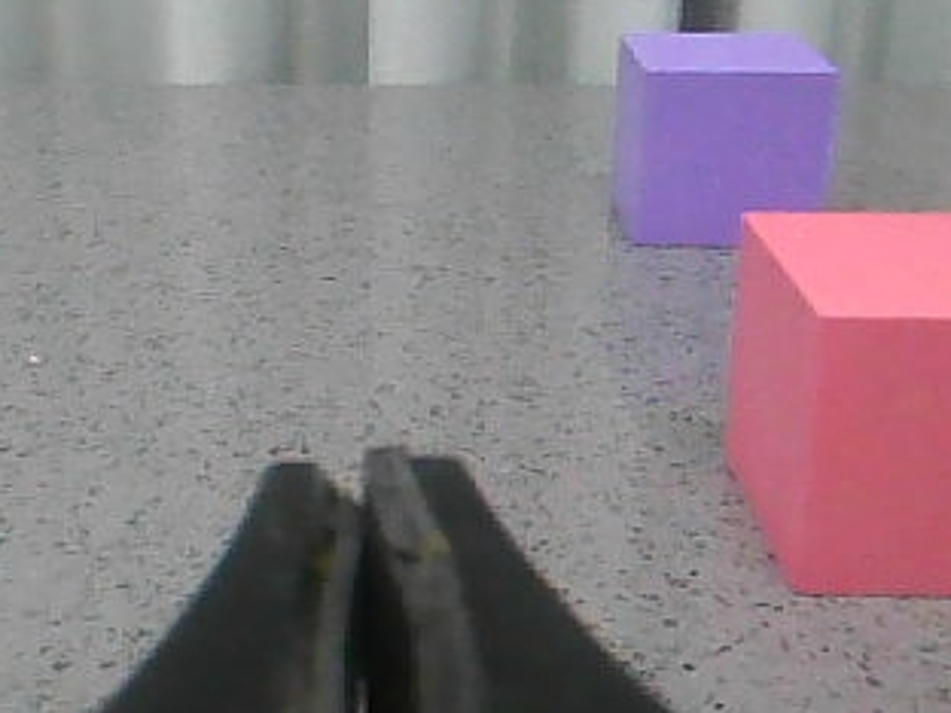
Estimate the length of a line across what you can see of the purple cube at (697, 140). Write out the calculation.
Actual span ≈ 6.9 cm
Edge pixels: (617, 140), (833, 140)
Span in pixels = 833 - 617 = 216 px
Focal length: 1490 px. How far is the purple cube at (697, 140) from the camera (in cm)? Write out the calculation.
Distance = focal length · actual span / span in pixels = 1490 · 6.9 / 216 = 47.6 cm
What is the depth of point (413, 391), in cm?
38.6
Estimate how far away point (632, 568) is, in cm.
30.8
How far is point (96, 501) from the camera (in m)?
0.333
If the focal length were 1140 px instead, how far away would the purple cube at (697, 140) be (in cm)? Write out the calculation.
Distance = focal length · actual span / span in pixels = 1140 · 6.9 / 216 = 36.4 cm
